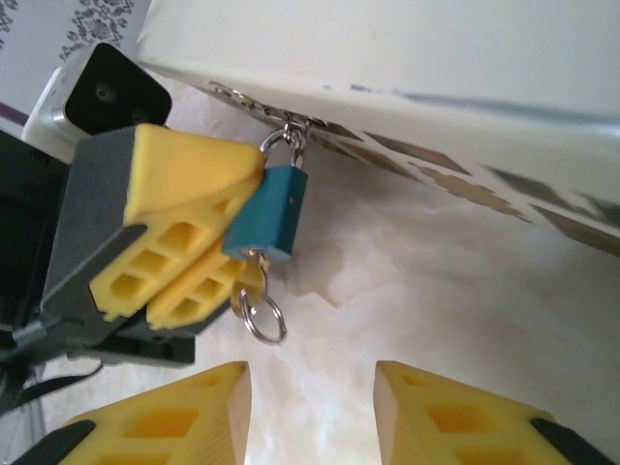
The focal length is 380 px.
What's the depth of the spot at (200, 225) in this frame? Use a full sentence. The distance between the camera and the spot at (200, 225) comes out to 4.2 in.
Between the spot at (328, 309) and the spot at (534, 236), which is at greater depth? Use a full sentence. Of the spot at (328, 309) and the spot at (534, 236), the one farther from the camera is the spot at (328, 309).
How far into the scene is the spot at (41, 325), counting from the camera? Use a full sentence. The spot at (41, 325) lies at roughly 4.2 in from the camera.
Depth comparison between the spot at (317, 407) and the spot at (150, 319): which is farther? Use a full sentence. Looking at the spot at (317, 407) and the spot at (150, 319), the one further back is the spot at (317, 407).
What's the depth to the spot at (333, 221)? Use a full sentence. The spot at (333, 221) sits 6.7 in from the camera.
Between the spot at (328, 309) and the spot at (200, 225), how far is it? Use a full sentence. The vector from the spot at (200, 225) to the spot at (328, 309) has a length of 2.9 in.
